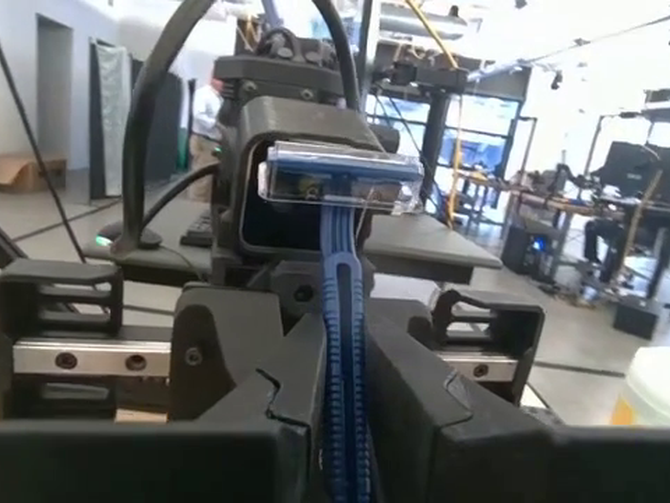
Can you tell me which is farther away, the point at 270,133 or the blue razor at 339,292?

The point at 270,133.

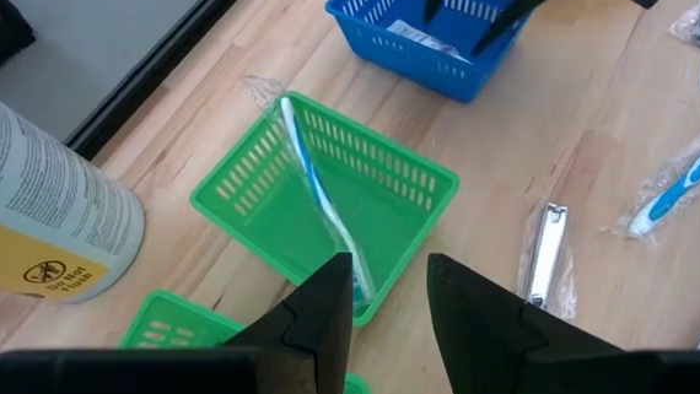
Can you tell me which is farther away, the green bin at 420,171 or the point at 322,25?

The point at 322,25.

